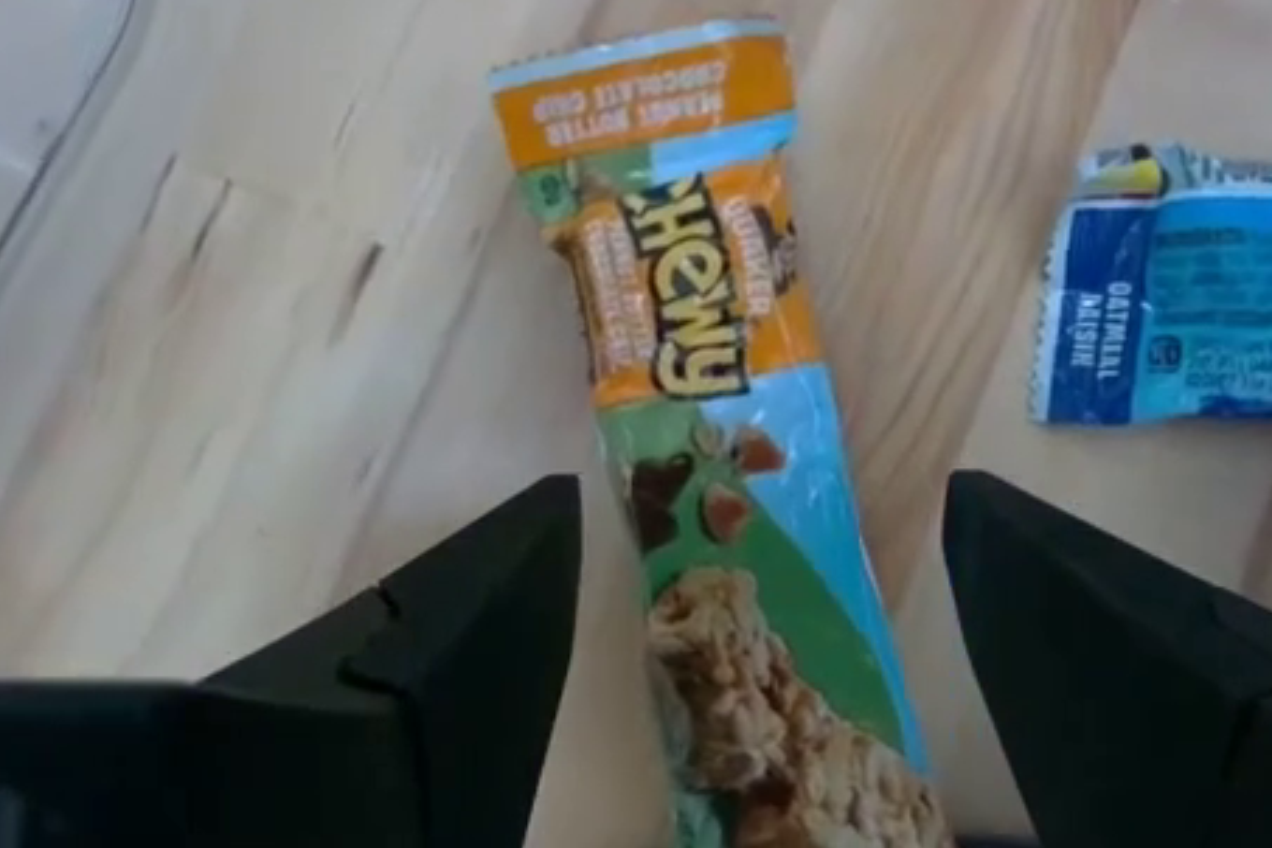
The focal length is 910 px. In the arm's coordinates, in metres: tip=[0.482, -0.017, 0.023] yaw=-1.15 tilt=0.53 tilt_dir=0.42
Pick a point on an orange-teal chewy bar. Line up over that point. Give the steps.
Orange-teal chewy bar: pixel (694, 394)
Going straight down, the gripper lands at: (763, 519)
Offset right in the image ≈ -0.009 m
Offset up in the image ≈ 0.017 m
Image right, in the arm's axes = (cos(yaw), sin(yaw)) = (cos(-1.15), sin(-1.15)) = (0.408, -0.913)
Image up, in the arm's axes = (-sin(yaw), cos(yaw)) = (0.913, 0.408)
Move = offset right * image right + offset up * image up = -0.009 * (0.408, -0.913) + 0.017 * (0.913, 0.408) = (0.012, 0.015) m
Goal = tip + move = (0.482, -0.017) + (0.012, 0.015) = (0.494, -0.002) m
Distance to move = sqrt(0.012^2 + 0.015^2) = 0.019 m
Already lined up (within 0.02 m)? 0.019 < 0.02, so yes
